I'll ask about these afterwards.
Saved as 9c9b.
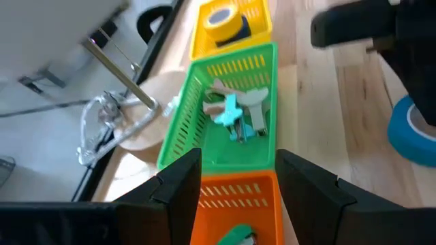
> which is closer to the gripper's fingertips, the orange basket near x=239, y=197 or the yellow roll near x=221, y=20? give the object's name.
orange basket
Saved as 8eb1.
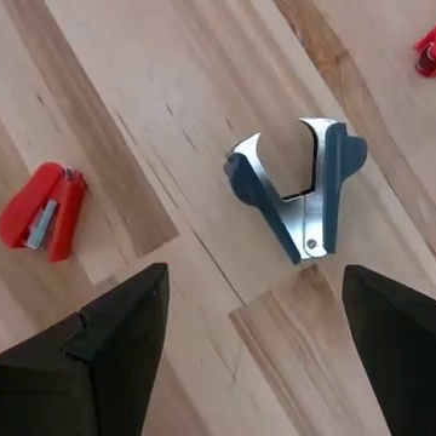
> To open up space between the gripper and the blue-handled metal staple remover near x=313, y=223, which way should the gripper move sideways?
left
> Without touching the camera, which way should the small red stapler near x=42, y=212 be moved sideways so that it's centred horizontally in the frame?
right
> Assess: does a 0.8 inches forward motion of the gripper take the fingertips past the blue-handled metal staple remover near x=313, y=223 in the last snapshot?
no
